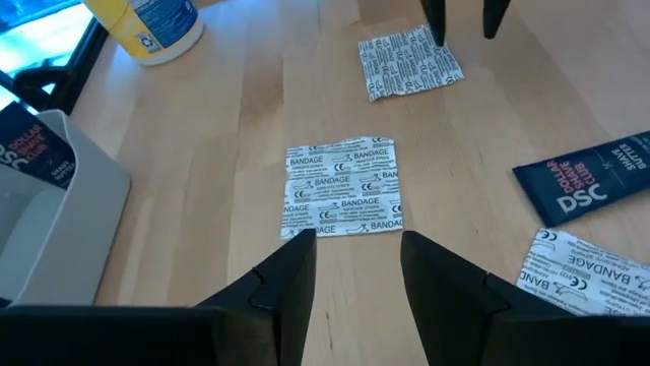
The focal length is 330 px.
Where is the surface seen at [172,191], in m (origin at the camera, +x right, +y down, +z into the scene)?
(-0.143, 0.005, 0.300)

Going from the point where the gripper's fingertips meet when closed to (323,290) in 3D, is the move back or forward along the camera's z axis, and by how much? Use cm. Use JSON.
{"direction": "forward", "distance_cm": 10.8}

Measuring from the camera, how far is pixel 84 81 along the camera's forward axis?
0.446m

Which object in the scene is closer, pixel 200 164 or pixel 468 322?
pixel 468 322

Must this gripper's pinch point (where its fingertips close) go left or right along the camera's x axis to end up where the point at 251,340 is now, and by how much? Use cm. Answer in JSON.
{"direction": "left", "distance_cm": 2.1}

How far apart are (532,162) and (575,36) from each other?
0.138 meters

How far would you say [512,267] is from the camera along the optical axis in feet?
0.642

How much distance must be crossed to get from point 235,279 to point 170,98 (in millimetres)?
247

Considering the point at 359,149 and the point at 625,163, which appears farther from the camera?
the point at 359,149

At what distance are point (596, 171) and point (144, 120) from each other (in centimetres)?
41.3

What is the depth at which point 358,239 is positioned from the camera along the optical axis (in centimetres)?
23.1

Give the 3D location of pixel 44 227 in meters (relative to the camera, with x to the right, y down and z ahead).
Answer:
(-0.274, 0.040, 0.314)

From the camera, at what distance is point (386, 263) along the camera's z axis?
8.52 inches

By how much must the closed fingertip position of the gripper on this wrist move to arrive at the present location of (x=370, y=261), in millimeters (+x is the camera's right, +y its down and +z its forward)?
(18, 31, 110)

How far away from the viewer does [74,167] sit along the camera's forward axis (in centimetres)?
27.9

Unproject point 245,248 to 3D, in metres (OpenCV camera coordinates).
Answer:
(-0.063, 0.047, 0.249)

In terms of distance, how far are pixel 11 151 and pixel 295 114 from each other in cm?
22.0

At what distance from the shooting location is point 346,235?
0.234m

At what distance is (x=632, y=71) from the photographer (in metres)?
0.244

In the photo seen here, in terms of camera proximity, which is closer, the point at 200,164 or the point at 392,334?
the point at 392,334

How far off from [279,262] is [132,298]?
23.2 cm

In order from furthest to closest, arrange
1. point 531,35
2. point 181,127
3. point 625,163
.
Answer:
point 181,127 → point 531,35 → point 625,163

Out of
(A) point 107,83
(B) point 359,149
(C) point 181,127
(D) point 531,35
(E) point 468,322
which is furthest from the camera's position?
(A) point 107,83

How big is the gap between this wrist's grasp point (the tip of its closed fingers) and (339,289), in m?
0.116

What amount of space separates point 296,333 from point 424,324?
0.035 metres

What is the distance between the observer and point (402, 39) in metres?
0.329

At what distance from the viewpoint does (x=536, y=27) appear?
11.47 inches
